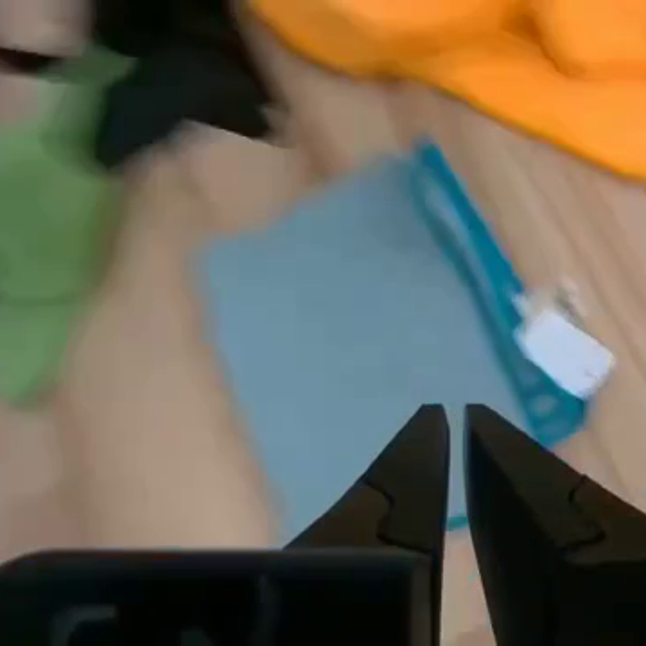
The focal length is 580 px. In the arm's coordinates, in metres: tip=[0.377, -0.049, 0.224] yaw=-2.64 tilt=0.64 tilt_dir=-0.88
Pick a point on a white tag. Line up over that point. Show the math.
White tag: pixel (564, 350)
Where the gripper would land: (479, 466)
Error right in the image ≈ 0.049 m
Error up in the image ≈ 0.063 m
Image right, in the arm's axes = (cos(yaw), sin(yaw)) = (cos(-2.64), sin(-2.64)) = (-0.877, -0.481)
Image up, in the arm's axes = (-sin(yaw), cos(yaw)) = (0.481, -0.877)
Move = error right × image right + error up × image up = 0.049 × (-0.877, -0.481) + 0.063 × (0.481, -0.877) = (-0.013, -0.079) m
New position = tip + move = (0.377, -0.049) + (-0.013, -0.079) = (0.364, -0.128) m
Distance to move = √((-0.013)² + (-0.079)²) = 0.080 m
Lined up before moving (within 0.02 m)? 0.080 ≥ 0.02, so no
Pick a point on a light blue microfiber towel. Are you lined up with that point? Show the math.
Light blue microfiber towel: pixel (357, 295)
Where the gripper would land: (479, 466)
Error right in the image ≈ -0.072 m
Error up in the image ≈ 0.102 m
Image right, in the arm's axes = (cos(yaw), sin(yaw)) = (cos(-2.64), sin(-2.64)) = (-0.877, -0.481)
Image up, in the arm's axes = (-sin(yaw), cos(yaw)) = (0.481, -0.877)
Move = error right × image right + error up × image up = -0.072 × (-0.877, -0.481) + 0.102 × (0.481, -0.877) = (0.112, -0.055) m
New position = tip + move = (0.377, -0.049) + (0.112, -0.055) = (0.489, -0.104) m
Distance to move = √(0.112² + (-0.055)²) = 0.125 m
Lined up (within 0.02 m)? 0.125 ≥ 0.02, so no
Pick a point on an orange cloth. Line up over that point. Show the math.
Orange cloth: pixel (600, 78)
Where the gripper would land: (479, 466)
Error right in the image ≈ 0.083 m
Error up in the image ≈ 0.239 m
Image right, in the arm's axes = (cos(yaw), sin(yaw)) = (cos(-2.64), sin(-2.64)) = (-0.877, -0.481)
Image up, in the arm's axes = (-sin(yaw), cos(yaw)) = (0.481, -0.877)
Move = error right × image right + error up × image up = 0.083 × (-0.877, -0.481) + 0.239 × (0.481, -0.877) = (0.042, -0.250) m
New position = tip + move = (0.377, -0.049) + (0.042, -0.250) = (0.419, -0.299) m
Distance to move = √(0.042² + (-0.250)²) = 0.254 m
Lined up before moving (within 0.02 m)? 0.254 ≥ 0.02, so no
